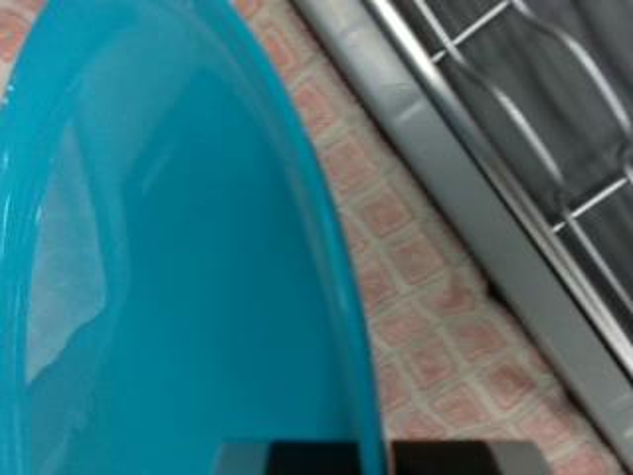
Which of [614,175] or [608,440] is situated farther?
[614,175]

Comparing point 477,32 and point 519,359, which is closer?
point 519,359

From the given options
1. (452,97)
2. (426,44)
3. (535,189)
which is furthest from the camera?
(535,189)

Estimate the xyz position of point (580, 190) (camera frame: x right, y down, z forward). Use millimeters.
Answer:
(117, -21, 281)

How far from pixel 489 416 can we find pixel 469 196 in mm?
92

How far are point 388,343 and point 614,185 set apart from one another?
13.0 cm

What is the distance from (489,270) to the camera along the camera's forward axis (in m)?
0.209

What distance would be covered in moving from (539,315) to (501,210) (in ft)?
0.128

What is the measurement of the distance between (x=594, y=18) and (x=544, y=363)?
151 millimetres

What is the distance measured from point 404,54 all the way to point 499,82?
100mm

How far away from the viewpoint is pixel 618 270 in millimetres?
287

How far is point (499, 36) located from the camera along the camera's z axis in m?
0.270

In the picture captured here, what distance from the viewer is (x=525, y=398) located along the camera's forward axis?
0.761ft

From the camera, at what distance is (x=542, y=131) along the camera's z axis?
27.7 cm

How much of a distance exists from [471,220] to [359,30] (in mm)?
71

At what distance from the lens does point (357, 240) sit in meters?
0.224

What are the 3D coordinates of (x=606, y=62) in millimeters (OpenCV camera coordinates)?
(124, -77, 270)

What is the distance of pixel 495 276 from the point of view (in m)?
0.208

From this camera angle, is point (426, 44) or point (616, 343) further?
point (426, 44)

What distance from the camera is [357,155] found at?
0.696 feet

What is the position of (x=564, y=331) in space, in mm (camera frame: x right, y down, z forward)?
(81, 32, 206)

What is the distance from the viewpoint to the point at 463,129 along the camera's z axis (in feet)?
0.632

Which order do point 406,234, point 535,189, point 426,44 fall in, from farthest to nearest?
point 535,189
point 426,44
point 406,234
